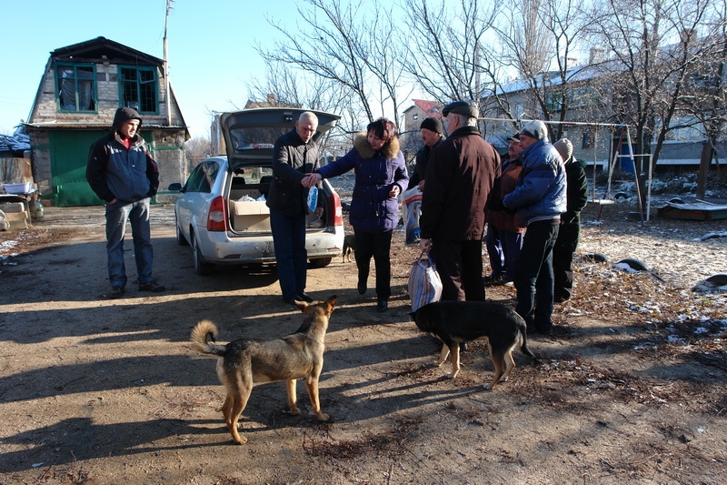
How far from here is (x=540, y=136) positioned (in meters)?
4.12

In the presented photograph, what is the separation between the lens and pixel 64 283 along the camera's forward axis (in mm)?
6152

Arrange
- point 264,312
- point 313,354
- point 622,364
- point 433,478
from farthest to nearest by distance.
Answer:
point 264,312 → point 622,364 → point 313,354 → point 433,478

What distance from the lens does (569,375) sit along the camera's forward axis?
3.61m

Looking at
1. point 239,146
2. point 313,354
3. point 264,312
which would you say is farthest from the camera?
point 239,146

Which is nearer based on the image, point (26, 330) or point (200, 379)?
point (200, 379)

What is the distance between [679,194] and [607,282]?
17.7 metres

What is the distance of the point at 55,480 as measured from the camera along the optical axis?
2395mm

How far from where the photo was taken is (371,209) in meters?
4.88

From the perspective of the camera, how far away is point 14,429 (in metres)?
2.83

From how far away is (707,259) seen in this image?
753cm

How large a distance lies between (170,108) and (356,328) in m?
16.8

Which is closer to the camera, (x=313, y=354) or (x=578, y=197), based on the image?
(x=313, y=354)

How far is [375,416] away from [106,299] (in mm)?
3828

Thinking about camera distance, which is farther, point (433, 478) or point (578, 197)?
point (578, 197)

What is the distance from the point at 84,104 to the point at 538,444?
1982 cm

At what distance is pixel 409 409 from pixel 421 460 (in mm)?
569

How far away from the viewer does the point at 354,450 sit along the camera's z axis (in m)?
2.68

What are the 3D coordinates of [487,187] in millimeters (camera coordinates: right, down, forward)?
(1049, -461, 4035)

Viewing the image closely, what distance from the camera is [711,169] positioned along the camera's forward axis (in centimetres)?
2356

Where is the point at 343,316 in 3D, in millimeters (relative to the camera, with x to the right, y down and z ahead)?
(-211, 761, 4930)

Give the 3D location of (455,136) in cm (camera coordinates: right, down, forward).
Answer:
(75, -86, 388)

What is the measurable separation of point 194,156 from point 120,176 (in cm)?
5795
